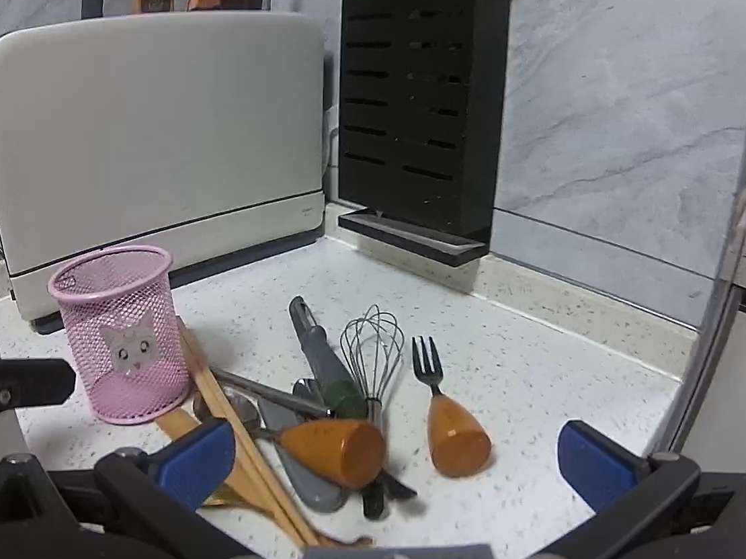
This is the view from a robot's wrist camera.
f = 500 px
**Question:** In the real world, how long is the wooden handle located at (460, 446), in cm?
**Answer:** 4.4 centimetres.

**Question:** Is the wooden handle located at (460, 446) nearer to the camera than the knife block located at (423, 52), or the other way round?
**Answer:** The wooden handle.

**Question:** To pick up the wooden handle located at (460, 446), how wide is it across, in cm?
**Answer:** 3.1 centimetres.

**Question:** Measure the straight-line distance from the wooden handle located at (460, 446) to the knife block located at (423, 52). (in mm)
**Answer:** 318 millimetres.

